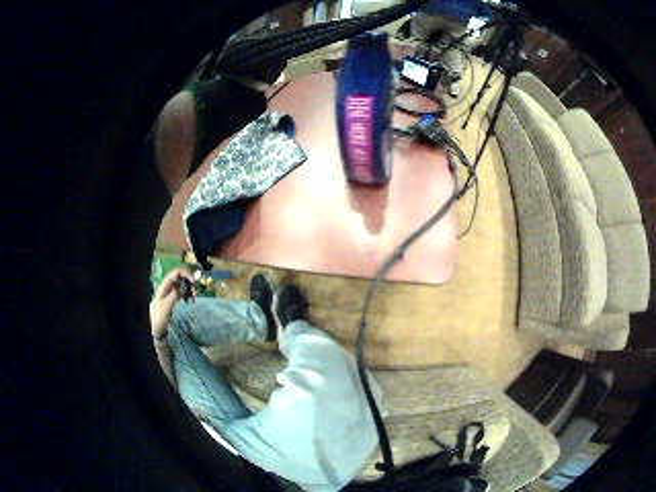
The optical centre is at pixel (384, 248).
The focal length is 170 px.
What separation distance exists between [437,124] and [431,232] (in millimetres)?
242

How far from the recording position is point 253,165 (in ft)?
0.83

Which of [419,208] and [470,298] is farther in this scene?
[470,298]

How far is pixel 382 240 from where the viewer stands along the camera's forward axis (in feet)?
0.83

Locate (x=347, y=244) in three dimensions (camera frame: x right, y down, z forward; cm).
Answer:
(-5.6, -0.5, 25.2)

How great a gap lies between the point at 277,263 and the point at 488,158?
1439 millimetres

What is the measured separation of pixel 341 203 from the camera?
10.25 inches

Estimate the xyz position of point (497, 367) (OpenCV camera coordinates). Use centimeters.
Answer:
(75.5, 80.5, 76.1)

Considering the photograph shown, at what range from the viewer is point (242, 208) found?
263 mm

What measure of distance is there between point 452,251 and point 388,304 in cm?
67.7

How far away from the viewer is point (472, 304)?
850mm

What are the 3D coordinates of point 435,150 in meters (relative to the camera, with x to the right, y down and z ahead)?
(0.099, -0.188, 0.281)

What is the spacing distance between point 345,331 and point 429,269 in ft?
2.39

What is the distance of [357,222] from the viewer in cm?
25.6

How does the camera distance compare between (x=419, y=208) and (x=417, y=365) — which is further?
(x=417, y=365)

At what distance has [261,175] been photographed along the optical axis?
260mm

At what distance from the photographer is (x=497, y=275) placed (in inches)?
34.35

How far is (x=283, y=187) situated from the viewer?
0.890 ft

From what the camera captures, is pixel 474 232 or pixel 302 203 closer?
pixel 302 203

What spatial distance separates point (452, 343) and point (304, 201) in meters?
0.98

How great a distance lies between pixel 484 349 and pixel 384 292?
29.23 inches
